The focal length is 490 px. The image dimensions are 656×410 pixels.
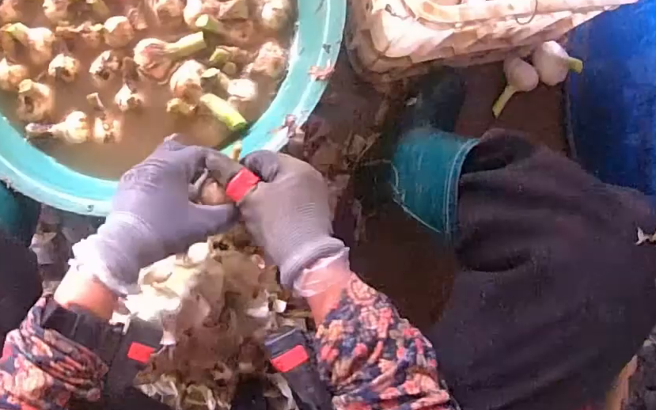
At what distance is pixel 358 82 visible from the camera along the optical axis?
0.70m

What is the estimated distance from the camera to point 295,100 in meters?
0.53

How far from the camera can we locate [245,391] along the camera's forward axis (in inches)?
20.78

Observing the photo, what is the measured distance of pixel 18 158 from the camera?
0.47 metres

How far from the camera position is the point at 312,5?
548 millimetres

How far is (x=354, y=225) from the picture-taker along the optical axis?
2.267 feet

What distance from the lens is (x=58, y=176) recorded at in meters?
0.48

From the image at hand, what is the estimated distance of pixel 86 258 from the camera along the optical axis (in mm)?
327

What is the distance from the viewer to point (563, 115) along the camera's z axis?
74.6 cm
